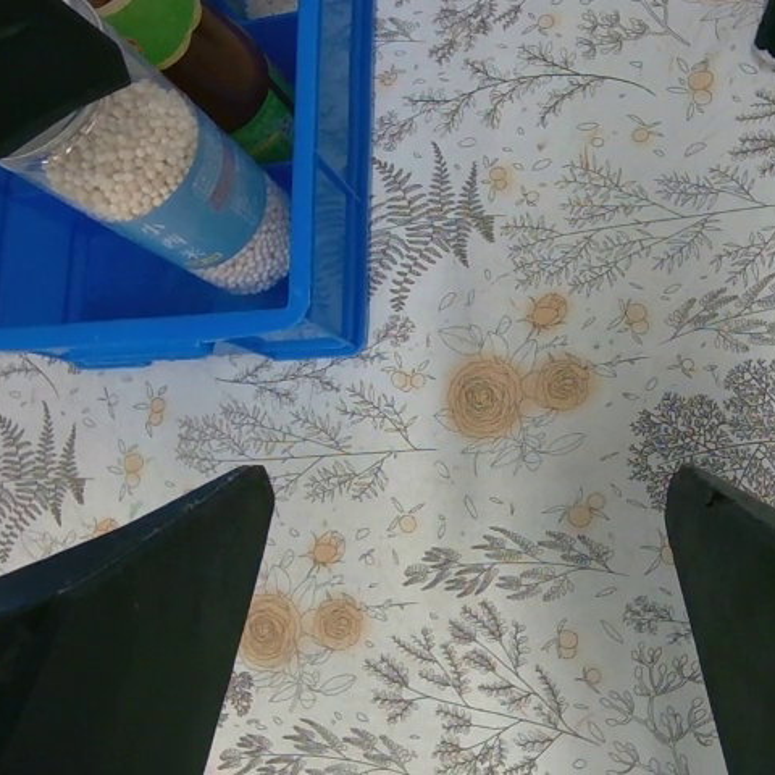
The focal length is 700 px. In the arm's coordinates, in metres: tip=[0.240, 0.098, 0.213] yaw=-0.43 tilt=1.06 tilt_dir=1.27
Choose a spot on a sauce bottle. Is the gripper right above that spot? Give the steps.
Sauce bottle: at (197, 47)
Going straight down, the gripper lands at: (564, 499)
Gap right in the picture ~ -0.133 m
Gap up in the picture ~ 0.183 m
Picture right, in the arm's axes = (cos(yaw), sin(yaw)) = (cos(-0.43), sin(-0.43)) = (0.909, -0.417)
Picture up, in the arm's axes = (-sin(yaw), cos(yaw)) = (0.417, 0.909)
Move = gap right * picture right + gap up * picture up = -0.133 * (0.909, -0.417) + 0.183 * (0.417, 0.909) = (-0.045, 0.222) m
New position = tip + move = (0.240, 0.098) + (-0.045, 0.222) = (0.195, 0.320) m
Length of the move = sqrt((-0.045)**2 + 0.222**2) = 0.227 m
Lined up (within 0.02 m)? 0.227 >= 0.02, so no
